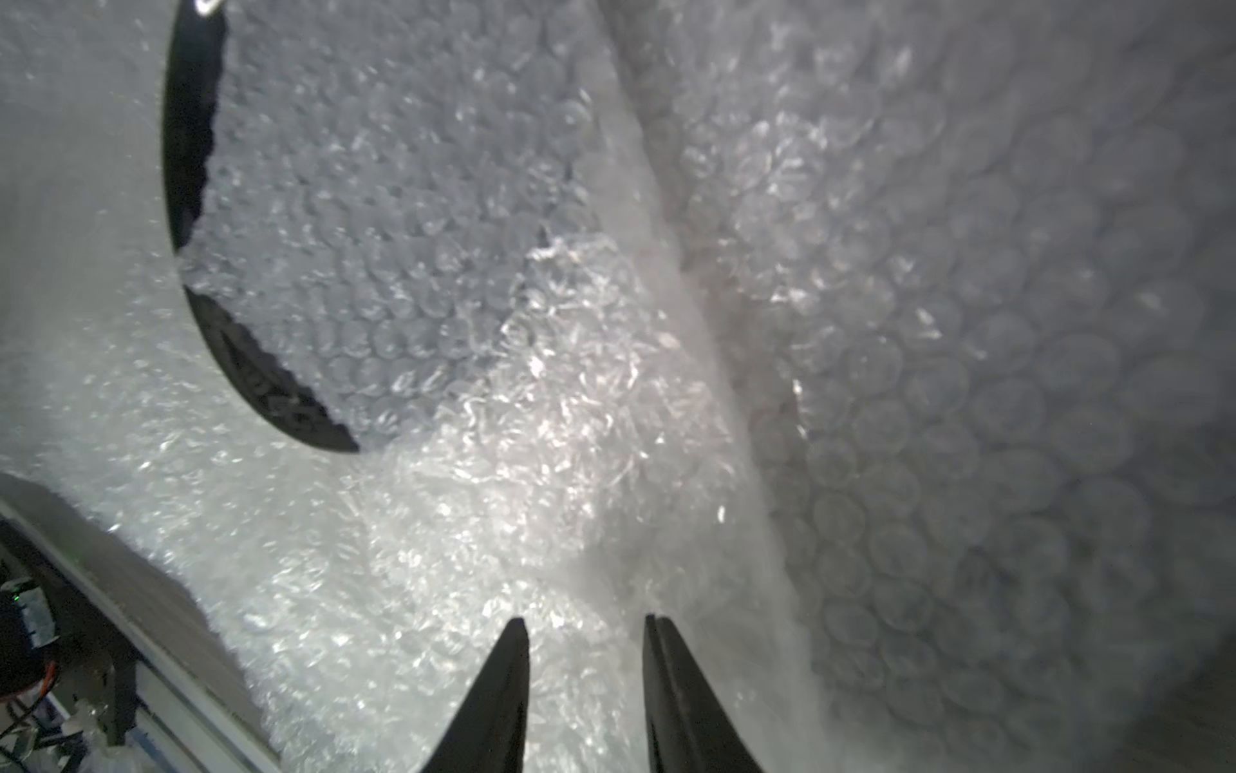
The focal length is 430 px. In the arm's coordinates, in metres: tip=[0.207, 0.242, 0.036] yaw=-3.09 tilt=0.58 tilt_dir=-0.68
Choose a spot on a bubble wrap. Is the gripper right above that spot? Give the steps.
Bubble wrap: pixel (938, 336)
Going straight down, the gripper lands at: (631, 601)
Gap right in the picture ≈ 0.058 m
Gap up in the picture ≈ 0.061 m
Picture right, in the arm's axes = (cos(yaw), sin(yaw)) = (cos(-3.09), sin(-3.09)) = (-0.999, -0.052)
Picture up, in the arm's axes = (-sin(yaw), cos(yaw)) = (0.052, -0.999)
Move = gap right * picture right + gap up * picture up = 0.058 * (-0.999, -0.052) + 0.061 * (0.052, -0.999) = (-0.055, -0.064) m
Target = tip + move = (0.207, 0.242) + (-0.055, -0.064) = (0.152, 0.178) m
Distance to move = sqrt((-0.055)^2 + (-0.064)^2) = 0.084 m
Lined up (within 0.02 m)? 0.084 >= 0.02, so no
